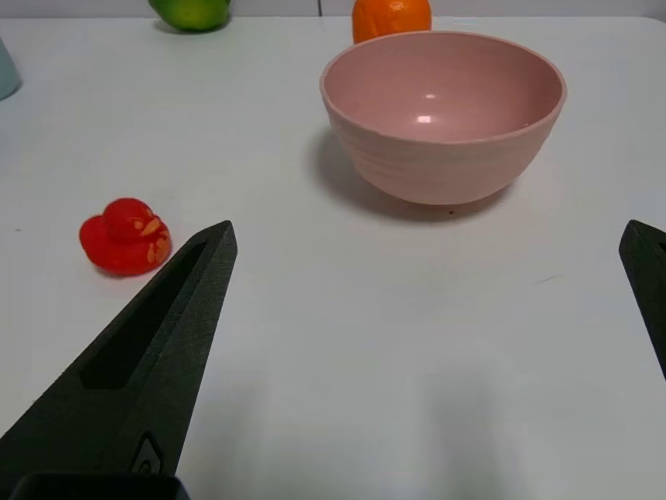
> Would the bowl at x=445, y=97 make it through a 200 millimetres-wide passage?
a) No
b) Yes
b
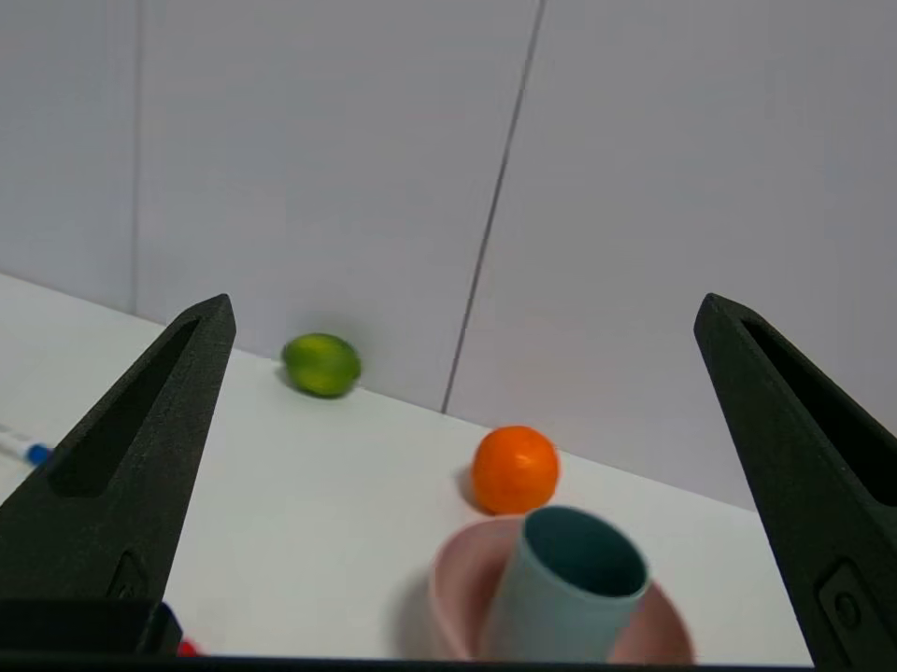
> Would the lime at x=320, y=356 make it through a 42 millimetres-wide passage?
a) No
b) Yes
a
